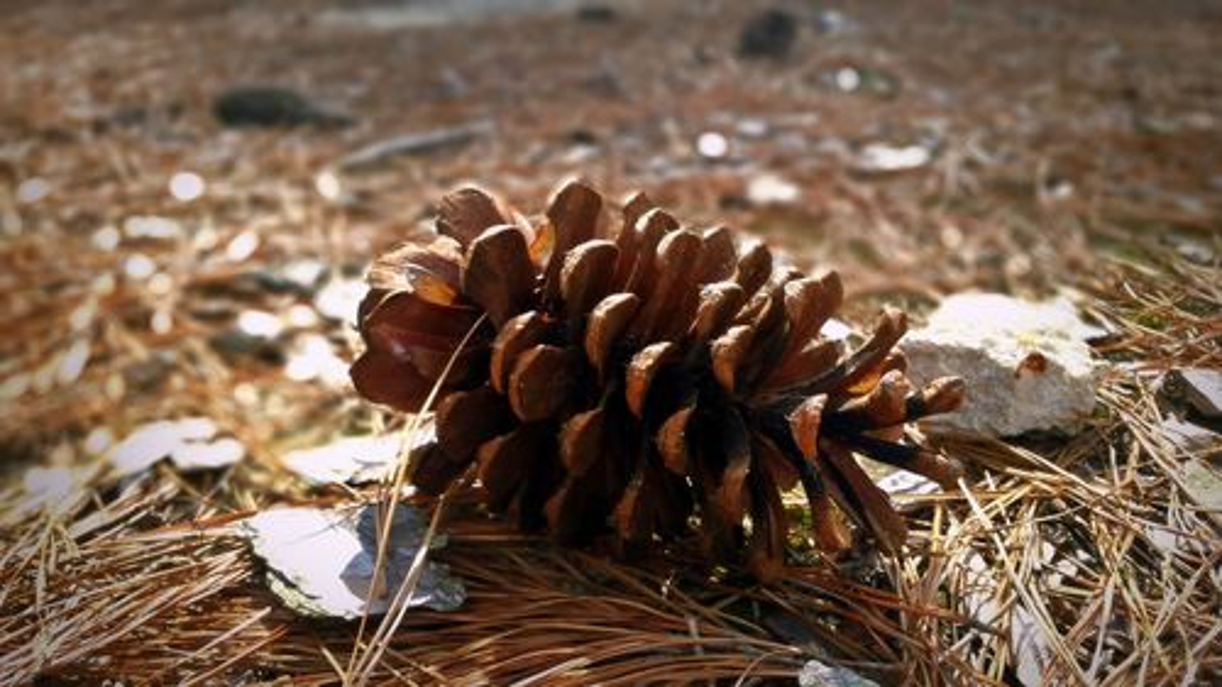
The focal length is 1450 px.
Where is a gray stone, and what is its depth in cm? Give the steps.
Pixel: (1008, 363)
Endpoints: (905, 338), (1093, 387)
Span in the image = √((1093 − 905)² + (387 − 338)²) = 194 px
Actual span ≈ 3.2 cm
Depth = focal length × actual span / span in the image = 1450 × 3.2 / 194 = 23.9 cm
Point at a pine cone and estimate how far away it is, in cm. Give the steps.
Pixel: (641, 380)
Endpoints: (362, 306), (954, 468)
Span in the image = √((954 − 362)² + (468 − 306)²) = 614 px
Actual span ≈ 8.9 cm
Depth = focal length × actual span / span in the image = 1450 × 8.9 / 614 = 21.0 cm
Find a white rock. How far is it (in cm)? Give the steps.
Pixel: (345, 561)
Endpoints: (243, 531), (463, 585)
Span in the image = √((463 − 243)² + (585 − 531)²) = 227 px
Actual span ≈ 3.3 cm
Depth = focal length × actual span / span in the image = 1450 × 3.3 / 227 = 21.1 cm
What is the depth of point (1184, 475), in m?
0.225
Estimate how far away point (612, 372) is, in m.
0.212
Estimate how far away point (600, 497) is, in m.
0.214
